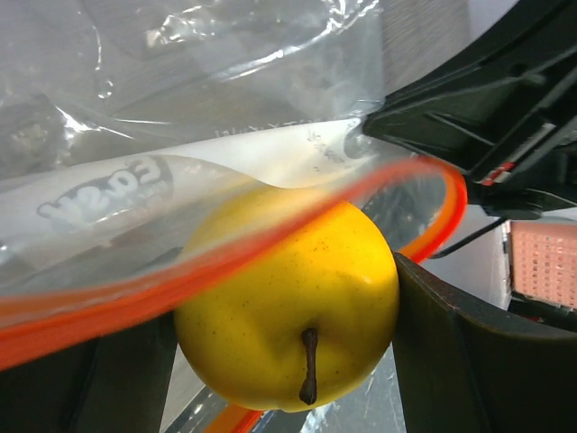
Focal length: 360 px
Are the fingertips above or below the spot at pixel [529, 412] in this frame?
The fingertips appear above the spot at pixel [529, 412] in the frame.
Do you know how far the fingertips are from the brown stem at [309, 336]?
5.9 cm, roughly.
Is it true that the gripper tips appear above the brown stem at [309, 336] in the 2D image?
Yes.
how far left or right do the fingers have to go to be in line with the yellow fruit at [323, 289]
1.2 cm to the right or so.
